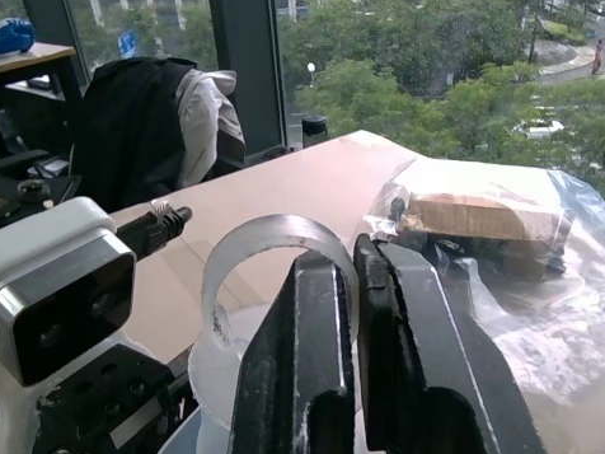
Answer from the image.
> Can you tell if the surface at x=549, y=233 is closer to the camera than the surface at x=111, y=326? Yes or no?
no
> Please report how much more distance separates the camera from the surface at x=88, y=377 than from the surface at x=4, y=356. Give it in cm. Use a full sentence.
Depth-wise, the surface at x=88, y=377 exceeds the surface at x=4, y=356 by 3.0 cm.
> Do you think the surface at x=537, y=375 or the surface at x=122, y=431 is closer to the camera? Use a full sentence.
Out of the surface at x=537, y=375 and the surface at x=122, y=431, closest to the camera is the surface at x=122, y=431.
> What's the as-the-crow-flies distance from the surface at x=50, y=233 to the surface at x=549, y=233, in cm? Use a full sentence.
Between the surface at x=50, y=233 and the surface at x=549, y=233, the distance is 35.1 cm.
